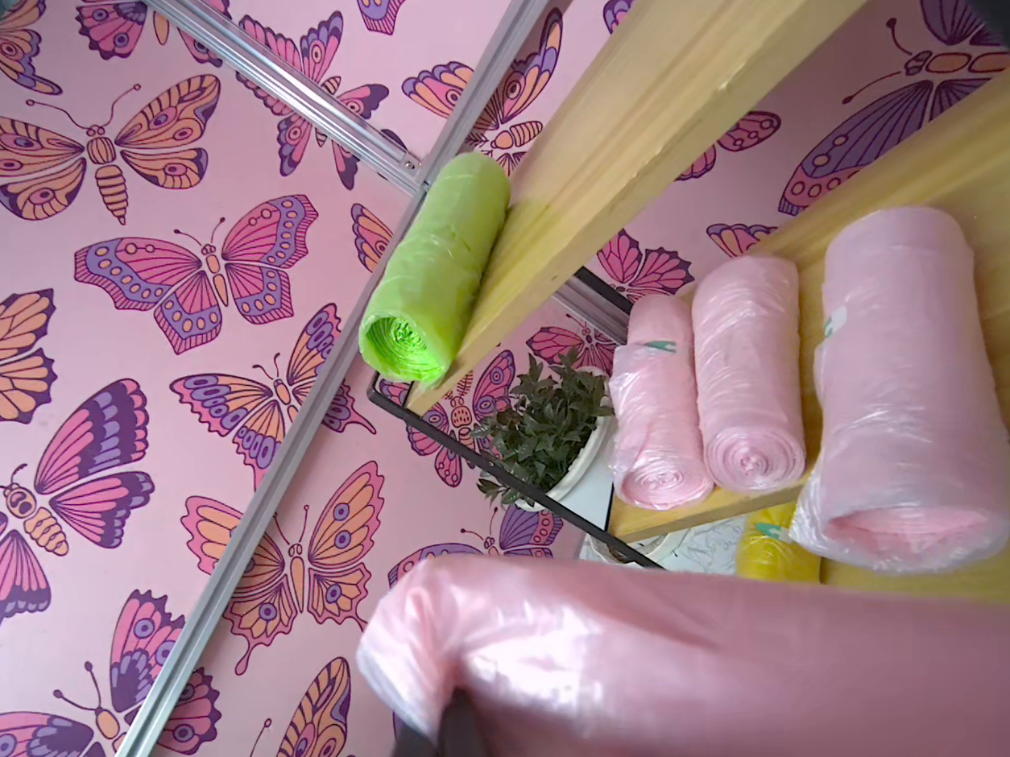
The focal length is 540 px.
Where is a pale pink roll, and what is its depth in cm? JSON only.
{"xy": [908, 495], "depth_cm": 18.6}
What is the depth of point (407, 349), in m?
0.30
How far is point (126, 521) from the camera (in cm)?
60.9
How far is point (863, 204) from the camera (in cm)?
31.9
